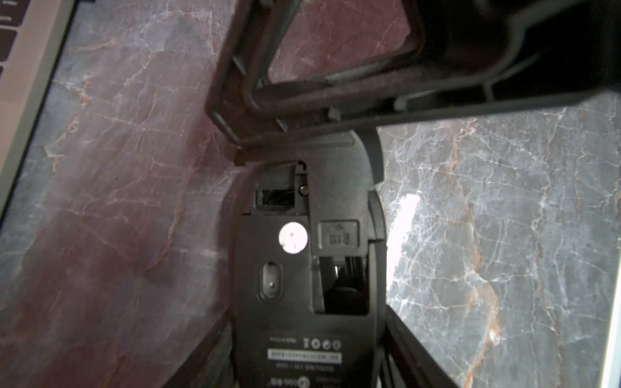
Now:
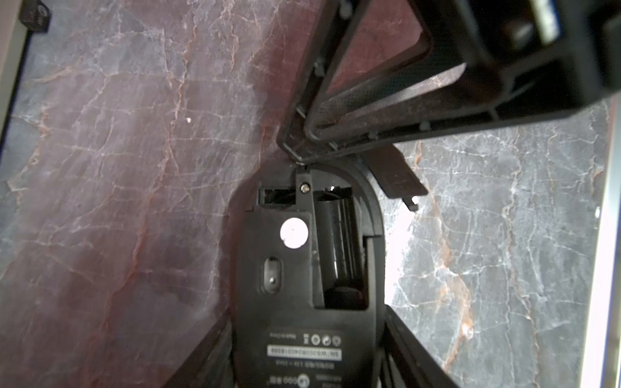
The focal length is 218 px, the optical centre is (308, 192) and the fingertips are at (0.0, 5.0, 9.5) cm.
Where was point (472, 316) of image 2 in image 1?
[499, 323]
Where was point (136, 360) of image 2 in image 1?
[166, 339]
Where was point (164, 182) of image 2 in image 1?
[204, 163]
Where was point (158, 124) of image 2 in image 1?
[201, 105]
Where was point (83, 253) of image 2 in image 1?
[118, 227]
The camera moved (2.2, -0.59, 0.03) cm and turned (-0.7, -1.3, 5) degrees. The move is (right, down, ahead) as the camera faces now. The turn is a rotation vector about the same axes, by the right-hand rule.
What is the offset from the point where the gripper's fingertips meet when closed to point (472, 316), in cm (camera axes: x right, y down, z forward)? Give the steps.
Same point in image 1: (499, 323)
Lens distortion: small
With the camera's turn undone = (499, 323) rotated by (0.7, 1.3, -5) degrees = (517, 305)
Disparity in x = 517 - 472 = 45 px
Pixels from centre = 517 - 308 = 209 px
Depth = (focal length * move right - pixels from centre * move ahead) / disparity = (218 * 2.2 - 209 * 0.03) / 45 = (479.6 - 6.27) / 45 = 473.33 / 45 = 10.5 cm
Right of the camera: about 8.0 cm
Down from the camera: about 5.6 cm
Offset = (right, down, depth) - fingertips = (8.0, 5.6, 10.5) - (0.0, 5.0, 9.5) = (8.0, 0.6, 1.0) cm
Between the fingers? no
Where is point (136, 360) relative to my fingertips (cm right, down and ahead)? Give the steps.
Same point in image 1: (166, 339)
Lens distortion: small
With the camera's turn undone = (166, 339) rotated by (0.7, 1.3, -5) degrees = (187, 345)
Disparity in x = 187 - 136 = 51 px
Pixels from centre = 187 - 308 = -121 px
Depth = (focal length * move right - pixels from centre * move ahead) / disparity = (218 * 2.2 - (-121) * 0.03) / 51 = (479.6 - (-3.63)) / 51 = 483.23 / 51 = 9.5 cm
Right of the camera: about -7.5 cm
Down from the camera: about 6.8 cm
Offset = (right, down, depth) - fingertips = (-7.5, 6.8, 9.5) - (0.0, 5.0, 9.5) = (-7.5, 1.8, 0.0) cm
Between the fingers? no
